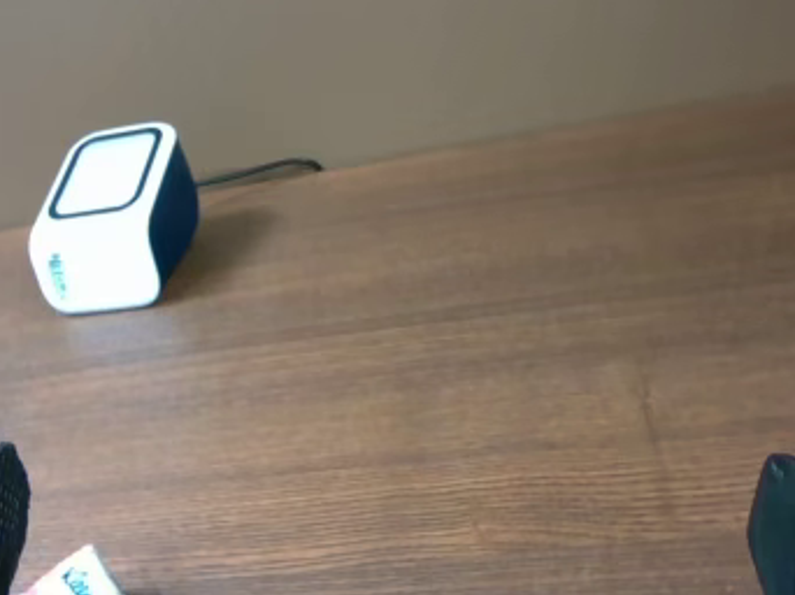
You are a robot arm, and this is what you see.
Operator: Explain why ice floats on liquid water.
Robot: Ice floats because it is less dense than liquid water.
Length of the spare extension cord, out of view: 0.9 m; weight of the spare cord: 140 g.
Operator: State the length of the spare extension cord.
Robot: The spare extension cord is 0.9 m long.
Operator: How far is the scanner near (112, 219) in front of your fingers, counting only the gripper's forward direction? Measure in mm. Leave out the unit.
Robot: 368
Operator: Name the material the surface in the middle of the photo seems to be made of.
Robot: Wood or wood-look laminate
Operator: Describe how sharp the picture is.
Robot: The picture is rather soft and slightly blurry.
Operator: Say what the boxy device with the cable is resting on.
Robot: The boxy device is resting on a brown wood-grain surface.
